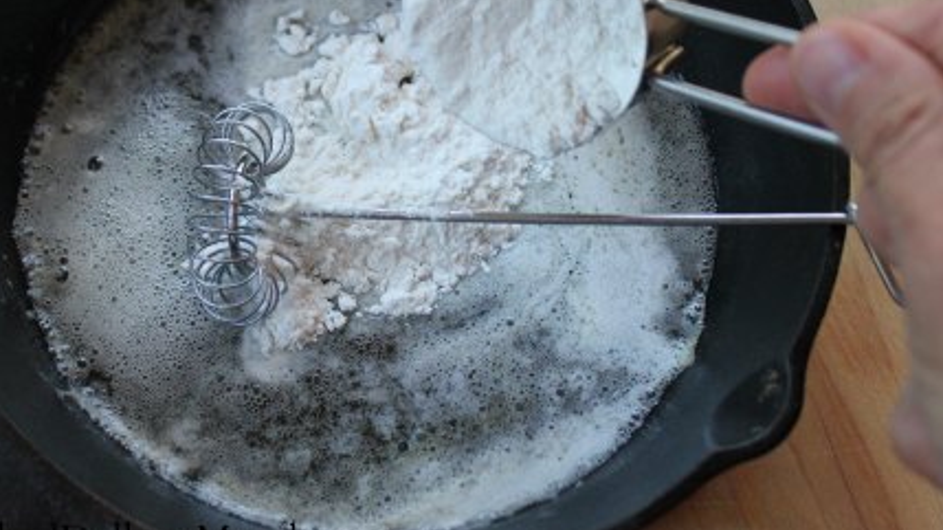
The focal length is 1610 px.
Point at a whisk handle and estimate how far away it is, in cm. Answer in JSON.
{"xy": [570, 218], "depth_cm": 42.3}
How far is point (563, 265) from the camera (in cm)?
48.7
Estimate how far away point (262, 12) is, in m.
0.525
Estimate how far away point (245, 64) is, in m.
0.516
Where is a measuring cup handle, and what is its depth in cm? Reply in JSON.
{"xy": [790, 40], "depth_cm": 36.5}
